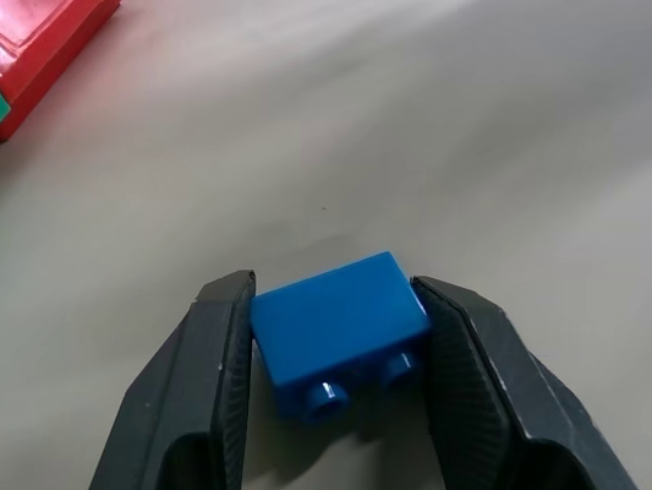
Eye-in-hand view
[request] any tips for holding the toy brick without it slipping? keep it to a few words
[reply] grip it firmly by opposite sides
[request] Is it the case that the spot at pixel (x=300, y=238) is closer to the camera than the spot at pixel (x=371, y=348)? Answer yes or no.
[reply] No.
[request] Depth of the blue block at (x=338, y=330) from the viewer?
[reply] The blue block at (x=338, y=330) sits 0.089 meters from the camera.
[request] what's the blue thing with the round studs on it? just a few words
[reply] a toy building brick
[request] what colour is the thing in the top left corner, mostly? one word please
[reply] red
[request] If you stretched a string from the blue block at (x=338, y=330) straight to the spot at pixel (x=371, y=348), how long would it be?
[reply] Straight-line distance, the blue block at (x=338, y=330) to the spot at pixel (x=371, y=348): 0.007 meters.
